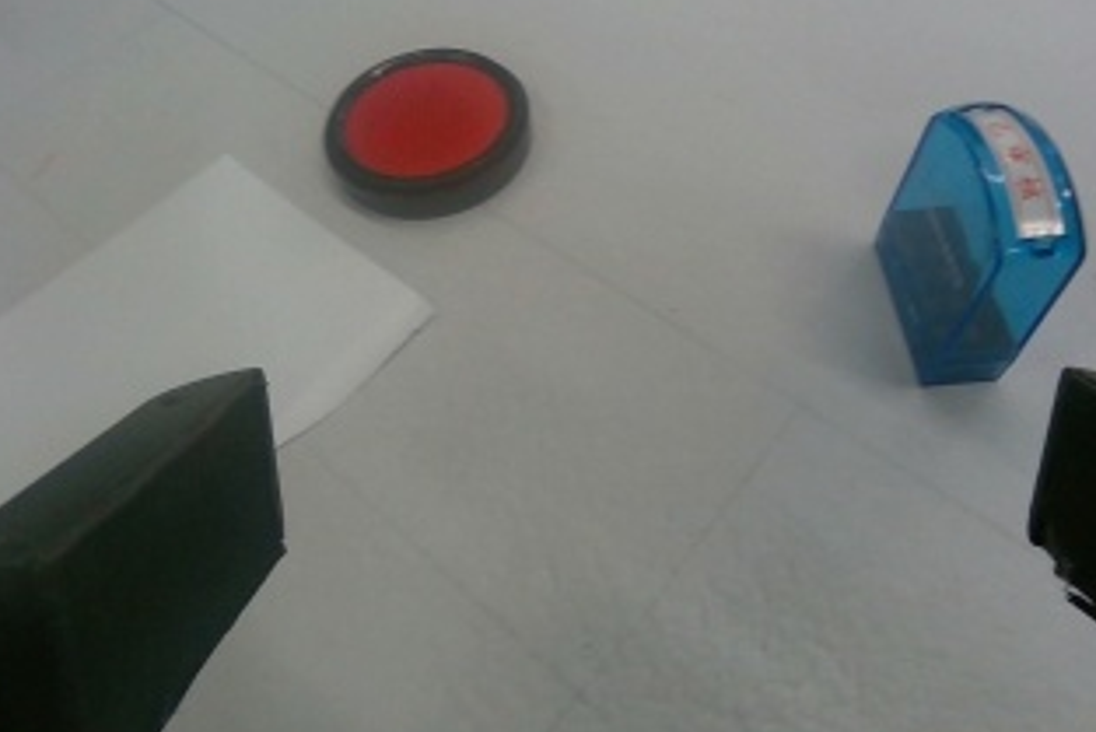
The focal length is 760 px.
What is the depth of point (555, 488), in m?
0.196
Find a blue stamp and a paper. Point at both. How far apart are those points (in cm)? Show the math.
Blue stamp: pixel (978, 236), depth ≈ 16.6 cm
Paper: pixel (106, 351), depth ≈ 22.9 cm
Offset across the image ≈ 23.2 cm
Depth offset = 22.9 − 16.6 = 6.3 cm
Straight-line distance = √(offset across the image² + depth offset²) = √(23.2² + 6.3²) = 24.0 cm
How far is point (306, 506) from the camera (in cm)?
19.9
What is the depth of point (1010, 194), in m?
0.161
